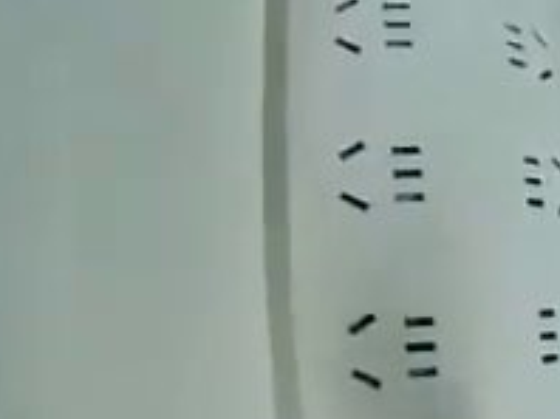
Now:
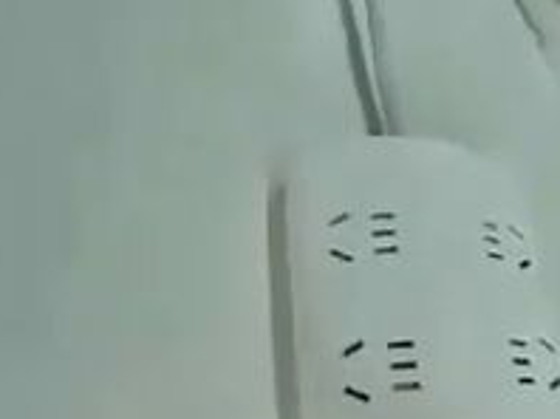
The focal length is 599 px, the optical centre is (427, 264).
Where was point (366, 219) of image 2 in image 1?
[378, 8]
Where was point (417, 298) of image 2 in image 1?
[428, 101]
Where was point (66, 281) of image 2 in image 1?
[37, 72]
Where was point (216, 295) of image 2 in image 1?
[203, 82]
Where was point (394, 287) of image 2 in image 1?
[404, 86]
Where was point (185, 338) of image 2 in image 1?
[166, 130]
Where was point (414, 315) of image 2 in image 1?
[423, 119]
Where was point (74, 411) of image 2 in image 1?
[44, 218]
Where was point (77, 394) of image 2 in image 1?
[47, 198]
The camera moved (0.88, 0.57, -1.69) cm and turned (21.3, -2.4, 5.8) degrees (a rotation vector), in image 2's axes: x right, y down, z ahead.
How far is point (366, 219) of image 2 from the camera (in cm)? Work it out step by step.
In image 1: (378, 8)
Lens distortion: too large to triangulate
Estimated depth ≈ 19.5 cm
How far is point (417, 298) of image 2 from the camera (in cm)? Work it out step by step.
In image 1: (428, 101)
Lens distortion: small
Without the rotation = (428, 101) rotated by (-21.3, 2.4, -5.8) degrees = (448, 327)
Shift in x = 448 - 417 = 31 px
Pixels from centre = 448 - 427 = 21 px
Depth = (focal length × move right - pixels from centre × move ahead) / shift = (599 × 0.88 - 21 × (-1.69)) / 31 = (527.12 - (-35.49)) / 31 = 562.61 / 31 = 18.1 cm
